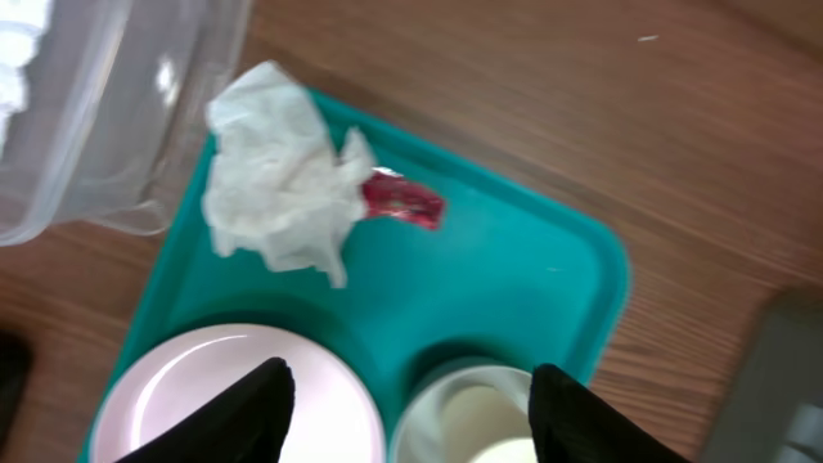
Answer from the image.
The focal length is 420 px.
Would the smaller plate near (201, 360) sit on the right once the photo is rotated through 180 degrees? yes
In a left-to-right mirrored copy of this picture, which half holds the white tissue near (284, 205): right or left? right
